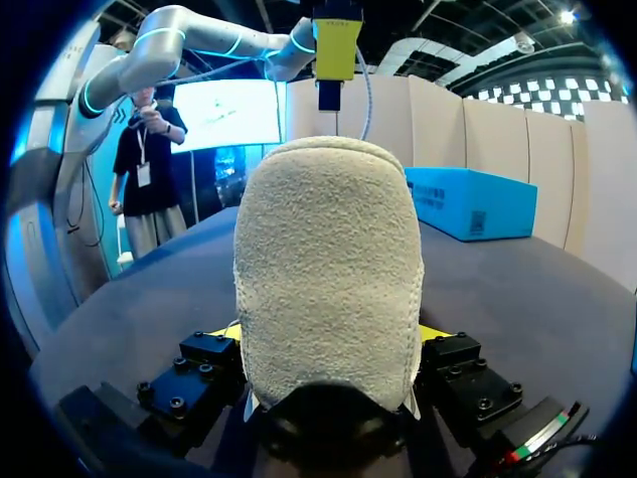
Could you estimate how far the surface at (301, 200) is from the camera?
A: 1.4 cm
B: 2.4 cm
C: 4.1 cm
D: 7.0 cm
D
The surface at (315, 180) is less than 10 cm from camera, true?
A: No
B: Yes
B
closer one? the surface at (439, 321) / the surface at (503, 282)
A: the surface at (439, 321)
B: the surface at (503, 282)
A
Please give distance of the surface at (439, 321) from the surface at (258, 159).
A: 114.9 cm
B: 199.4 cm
B
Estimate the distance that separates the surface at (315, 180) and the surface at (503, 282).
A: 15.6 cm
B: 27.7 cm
B
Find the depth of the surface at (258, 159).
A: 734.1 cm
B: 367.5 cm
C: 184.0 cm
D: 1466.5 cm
C
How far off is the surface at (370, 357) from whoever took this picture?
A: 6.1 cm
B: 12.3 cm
A
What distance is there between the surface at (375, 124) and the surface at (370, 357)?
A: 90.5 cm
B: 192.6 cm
B
